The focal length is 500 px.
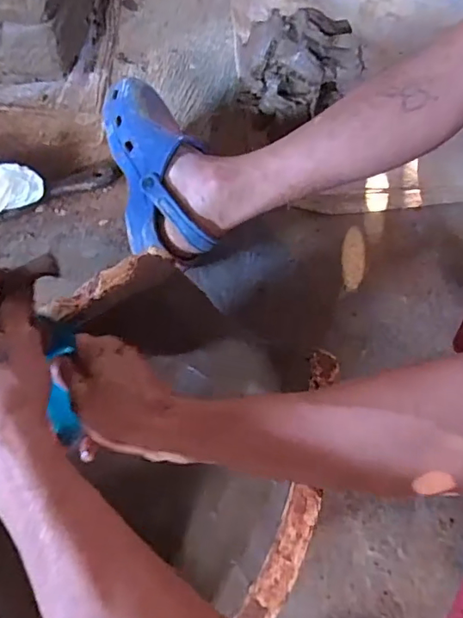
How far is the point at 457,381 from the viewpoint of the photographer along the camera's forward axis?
351 mm

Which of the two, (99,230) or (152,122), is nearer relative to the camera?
(152,122)

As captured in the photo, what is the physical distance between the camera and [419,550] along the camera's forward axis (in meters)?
0.54

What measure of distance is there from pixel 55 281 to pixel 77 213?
9.6 centimetres

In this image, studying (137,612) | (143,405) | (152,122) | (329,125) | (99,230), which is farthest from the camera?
(99,230)

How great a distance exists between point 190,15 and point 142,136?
14.82 inches

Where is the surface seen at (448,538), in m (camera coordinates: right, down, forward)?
(0.221, 0.224, 0.543)

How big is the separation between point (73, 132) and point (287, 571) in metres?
0.60

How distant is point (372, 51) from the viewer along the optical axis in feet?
2.53

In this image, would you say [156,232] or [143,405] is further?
[156,232]

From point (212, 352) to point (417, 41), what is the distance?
0.62m

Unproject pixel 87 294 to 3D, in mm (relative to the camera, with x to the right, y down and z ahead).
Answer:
(-137, -20, 486)

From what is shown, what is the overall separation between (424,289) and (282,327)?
0.19m

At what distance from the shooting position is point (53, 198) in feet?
2.16

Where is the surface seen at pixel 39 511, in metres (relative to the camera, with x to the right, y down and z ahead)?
(-0.105, 0.106, 0.298)

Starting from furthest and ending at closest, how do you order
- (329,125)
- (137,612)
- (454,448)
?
(329,125) → (454,448) → (137,612)

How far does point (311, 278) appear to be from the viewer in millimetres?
639

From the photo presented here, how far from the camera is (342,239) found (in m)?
0.66

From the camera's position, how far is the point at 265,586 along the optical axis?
1.312 ft

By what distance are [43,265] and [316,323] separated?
0.34 metres

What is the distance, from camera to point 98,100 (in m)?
0.72

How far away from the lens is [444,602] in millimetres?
529

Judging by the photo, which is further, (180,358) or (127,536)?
(180,358)
